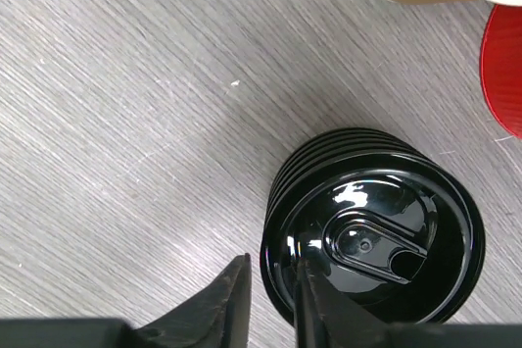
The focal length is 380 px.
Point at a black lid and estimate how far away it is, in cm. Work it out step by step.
Pixel: (360, 205)
Edges: (265, 226), (482, 224)
Span in pixels = sqrt((482 - 265)**2 + (226 - 224)**2) = 217 px
Physical span ~ 8.3 cm
Depth = focal length * physical span / span in pixels = 380 * 8.3 / 217 = 14.5 cm
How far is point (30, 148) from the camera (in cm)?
19.4
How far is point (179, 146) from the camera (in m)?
0.20
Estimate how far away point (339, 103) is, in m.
0.21
